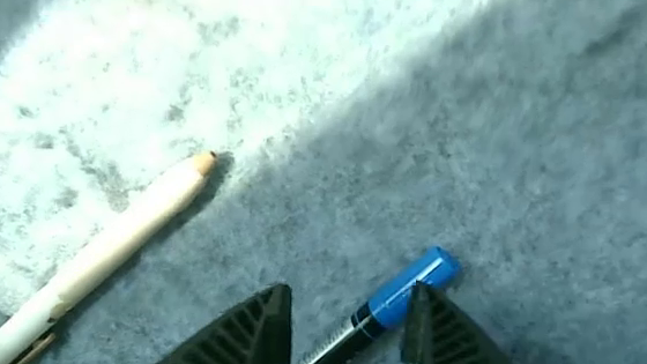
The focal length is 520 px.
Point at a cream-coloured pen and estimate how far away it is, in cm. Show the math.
Position in the image: (96, 262)
Edge pixels: (64, 263), (92, 291)
Span in pixels = √((92 - 64)² + (291 - 263)²) = 40 px
Physical span ≈ 1.2 cm
Distance = focal length · physical span / span in pixels = 520 · 1.2 / 40 = 15.6 cm
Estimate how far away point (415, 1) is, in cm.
13.0
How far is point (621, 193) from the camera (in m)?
0.132
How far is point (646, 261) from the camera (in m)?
0.135
